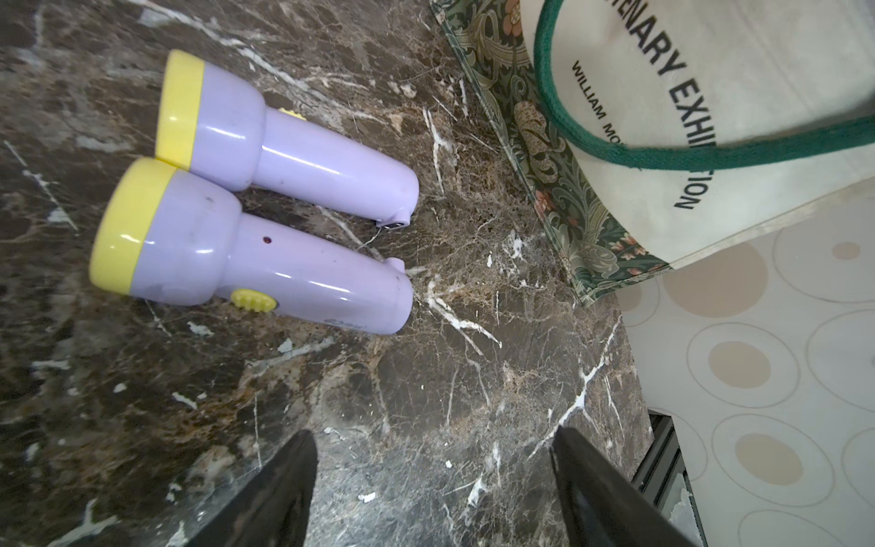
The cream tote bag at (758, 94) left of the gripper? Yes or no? no
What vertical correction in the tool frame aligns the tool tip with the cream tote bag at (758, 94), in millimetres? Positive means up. 94
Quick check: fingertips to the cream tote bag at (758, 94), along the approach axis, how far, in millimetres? 123
